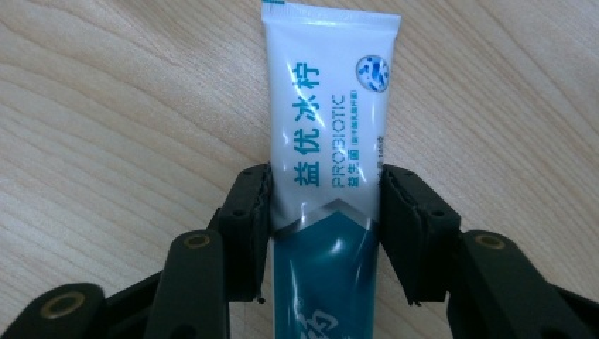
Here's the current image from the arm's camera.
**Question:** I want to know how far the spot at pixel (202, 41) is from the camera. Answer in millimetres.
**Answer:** about 107 mm

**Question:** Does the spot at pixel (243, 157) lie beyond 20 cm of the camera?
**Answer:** no

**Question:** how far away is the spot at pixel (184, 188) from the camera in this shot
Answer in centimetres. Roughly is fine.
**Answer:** about 11 cm

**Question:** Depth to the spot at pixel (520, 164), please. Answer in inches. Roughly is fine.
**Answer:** about 4 in

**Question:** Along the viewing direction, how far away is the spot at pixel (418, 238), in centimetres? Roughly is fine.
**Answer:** about 7 cm

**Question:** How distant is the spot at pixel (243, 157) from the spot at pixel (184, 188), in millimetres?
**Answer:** about 24 mm

